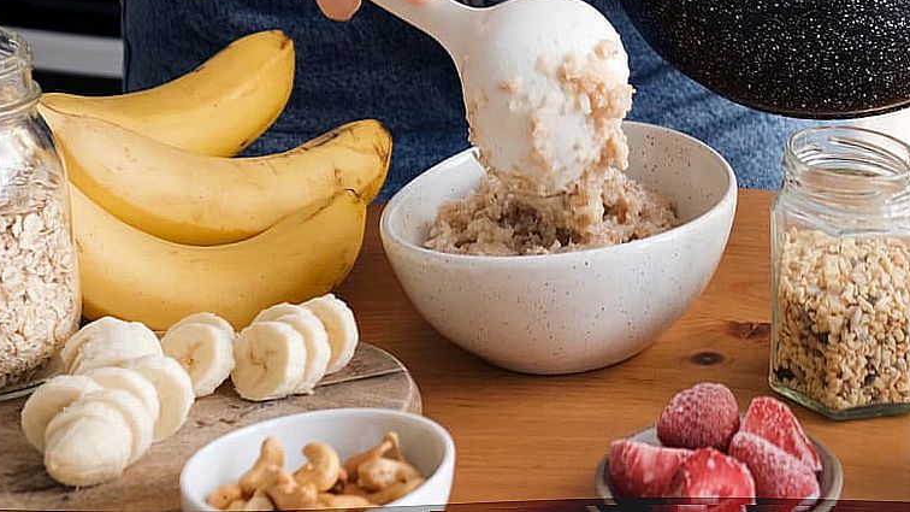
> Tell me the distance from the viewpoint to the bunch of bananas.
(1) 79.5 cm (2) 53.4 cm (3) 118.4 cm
3
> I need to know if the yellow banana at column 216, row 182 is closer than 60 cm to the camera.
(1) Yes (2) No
2
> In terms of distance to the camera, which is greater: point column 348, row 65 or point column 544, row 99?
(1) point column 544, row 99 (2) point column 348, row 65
2
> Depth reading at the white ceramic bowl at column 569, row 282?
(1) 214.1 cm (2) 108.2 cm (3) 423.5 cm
2
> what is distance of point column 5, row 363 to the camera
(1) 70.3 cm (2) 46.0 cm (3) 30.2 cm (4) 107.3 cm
4
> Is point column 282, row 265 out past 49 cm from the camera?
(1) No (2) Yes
2
